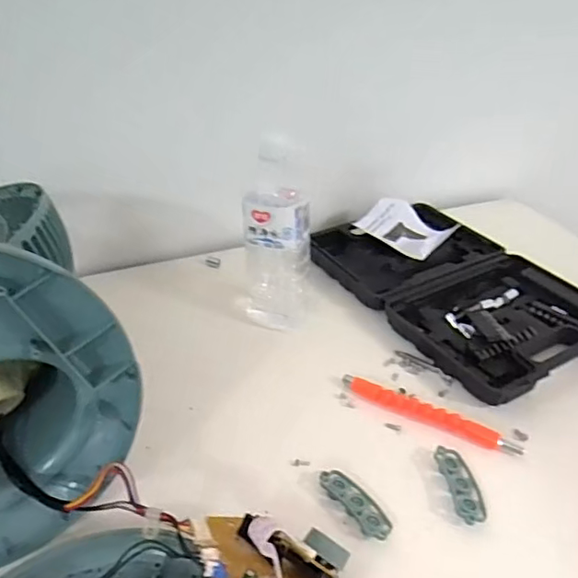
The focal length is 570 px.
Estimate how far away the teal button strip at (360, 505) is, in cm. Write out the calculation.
Edge pixels: (323, 470), (386, 539)
True span parallel to the image plane ≈ 7.4 cm
Span in the image = √((386 − 323)² + (539 − 470)²) = 93 px
Distance = focal length × true span ÷ span in the image = 570 × 7.4 ÷ 93 = 45.4 cm
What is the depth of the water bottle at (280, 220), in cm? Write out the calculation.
Edge pixels: (276, 135), (276, 328)
True span parallel to the image plane ≈ 20.6 cm
Span in the image = 328 − 135 = 193 px
Distance = focal length × true span ÷ span in the image = 570 × 20.6 ÷ 193 = 60.8 cm
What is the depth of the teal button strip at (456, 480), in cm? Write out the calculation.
Edge pixels: (442, 446), (474, 524)
True span parallel to the image plane ≈ 6.9 cm
Span in the image = √((474 − 442)² + (524 − 446)²) = 84 px
Distance = focal length × true span ÷ span in the image = 570 × 6.9 ÷ 84 = 46.8 cm
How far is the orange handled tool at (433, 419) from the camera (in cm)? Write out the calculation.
Edge pixels: (342, 380), (524, 451)
True span parallel to the image plane ≈ 18.1 cm
Span in the image = √((524 − 342)² + (451 − 380)²) = 195 px
Distance = focal length × true span ÷ span in the image = 570 × 18.1 ÷ 195 = 52.9 cm
